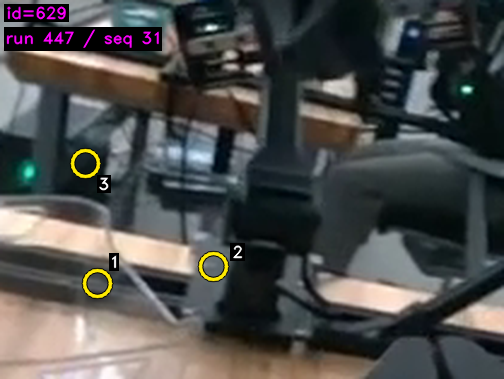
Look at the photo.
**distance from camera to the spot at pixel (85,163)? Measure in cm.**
229.9 centimeters.

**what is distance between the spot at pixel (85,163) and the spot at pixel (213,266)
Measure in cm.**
154.1 centimeters.

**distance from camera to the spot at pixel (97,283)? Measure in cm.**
78.1 centimeters.

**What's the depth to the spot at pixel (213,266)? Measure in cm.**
82.4 centimeters.

